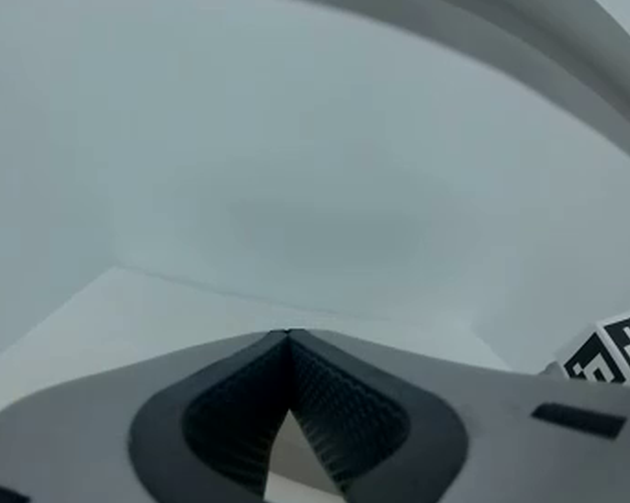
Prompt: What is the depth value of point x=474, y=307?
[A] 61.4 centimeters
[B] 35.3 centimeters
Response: A

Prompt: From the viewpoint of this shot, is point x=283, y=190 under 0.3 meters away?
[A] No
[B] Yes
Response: A

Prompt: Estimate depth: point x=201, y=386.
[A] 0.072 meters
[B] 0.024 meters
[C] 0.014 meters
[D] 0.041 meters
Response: A

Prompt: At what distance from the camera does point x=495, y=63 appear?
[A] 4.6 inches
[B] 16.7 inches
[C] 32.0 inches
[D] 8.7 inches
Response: B

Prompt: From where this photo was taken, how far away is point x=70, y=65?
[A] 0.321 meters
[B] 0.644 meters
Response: A

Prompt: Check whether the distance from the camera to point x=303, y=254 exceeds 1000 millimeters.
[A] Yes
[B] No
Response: B

